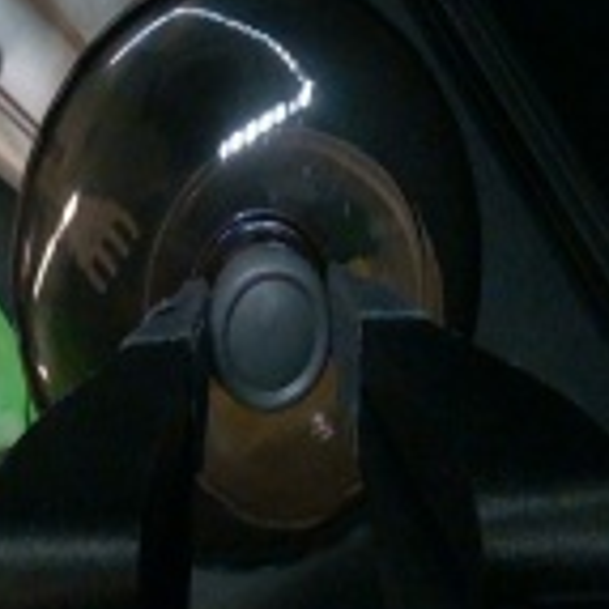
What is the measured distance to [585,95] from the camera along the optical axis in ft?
0.972

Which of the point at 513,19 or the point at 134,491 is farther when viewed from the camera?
the point at 513,19

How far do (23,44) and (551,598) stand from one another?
172 millimetres

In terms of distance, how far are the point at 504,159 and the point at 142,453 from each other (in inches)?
11.00

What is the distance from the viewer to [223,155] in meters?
0.134

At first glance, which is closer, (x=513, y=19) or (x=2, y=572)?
(x=2, y=572)

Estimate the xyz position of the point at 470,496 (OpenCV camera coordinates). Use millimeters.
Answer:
(18, 16, 78)

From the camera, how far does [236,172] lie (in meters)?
0.134

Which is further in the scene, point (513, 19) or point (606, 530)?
point (513, 19)

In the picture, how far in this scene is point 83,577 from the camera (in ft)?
0.232

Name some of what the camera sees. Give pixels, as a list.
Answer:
- knob (274, 325)
- lid (257, 198)

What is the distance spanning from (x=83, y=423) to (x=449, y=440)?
0.153 ft

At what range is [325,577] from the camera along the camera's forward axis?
309mm

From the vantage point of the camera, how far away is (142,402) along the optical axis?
9.3cm

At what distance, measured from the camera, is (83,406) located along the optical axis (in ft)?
0.297

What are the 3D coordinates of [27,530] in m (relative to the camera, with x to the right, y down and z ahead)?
(-0.030, 0.018, 0.071)

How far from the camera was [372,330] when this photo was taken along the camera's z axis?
11.3cm

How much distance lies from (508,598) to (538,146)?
0.265 meters
